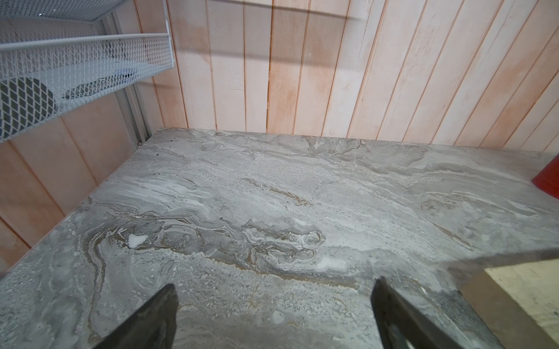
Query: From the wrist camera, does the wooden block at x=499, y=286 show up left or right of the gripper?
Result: right
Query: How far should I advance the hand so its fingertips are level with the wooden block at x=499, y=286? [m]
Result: approx. 0.053 meters
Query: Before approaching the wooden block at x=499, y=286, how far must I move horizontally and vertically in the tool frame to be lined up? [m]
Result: right: 0.203 meters, down: 0.072 meters
